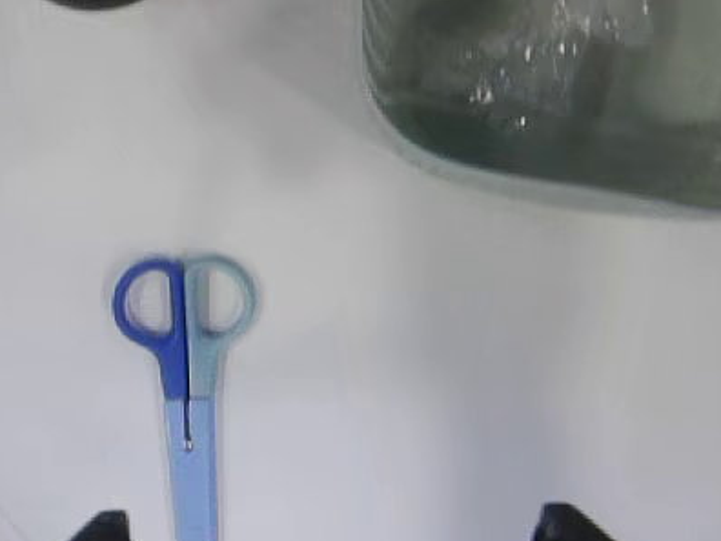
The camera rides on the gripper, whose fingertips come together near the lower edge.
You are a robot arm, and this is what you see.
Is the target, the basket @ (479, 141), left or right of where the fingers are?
right

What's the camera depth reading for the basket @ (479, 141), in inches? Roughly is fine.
13 in

